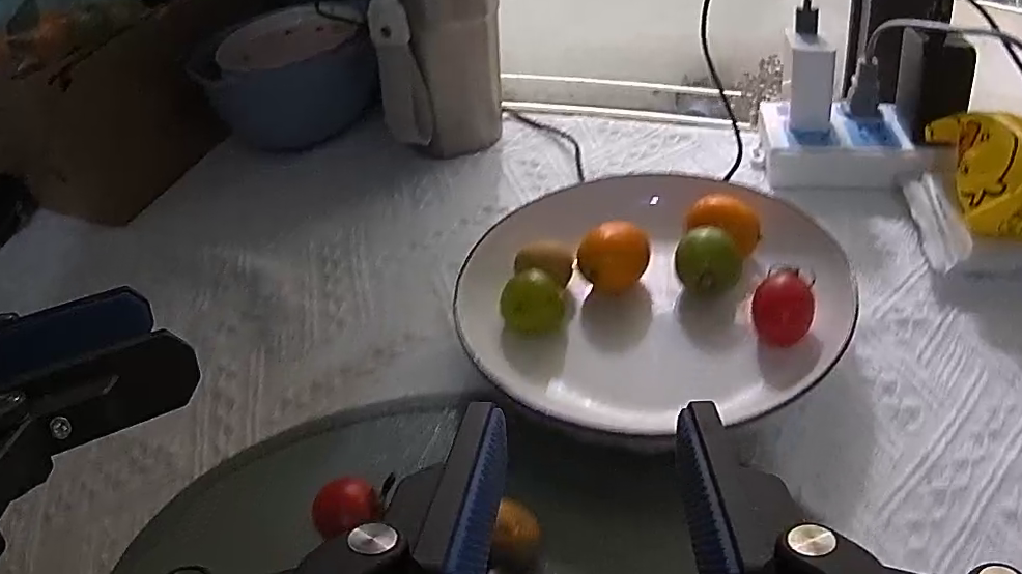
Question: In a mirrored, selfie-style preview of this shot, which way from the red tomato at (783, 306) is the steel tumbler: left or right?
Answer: right

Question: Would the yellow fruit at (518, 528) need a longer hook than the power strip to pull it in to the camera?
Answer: no

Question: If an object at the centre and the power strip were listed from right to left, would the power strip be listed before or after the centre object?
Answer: before

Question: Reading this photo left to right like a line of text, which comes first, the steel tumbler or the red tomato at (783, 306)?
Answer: the steel tumbler

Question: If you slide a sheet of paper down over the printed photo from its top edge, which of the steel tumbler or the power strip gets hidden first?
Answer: the steel tumbler

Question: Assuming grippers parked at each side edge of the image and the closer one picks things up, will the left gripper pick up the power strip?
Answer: no

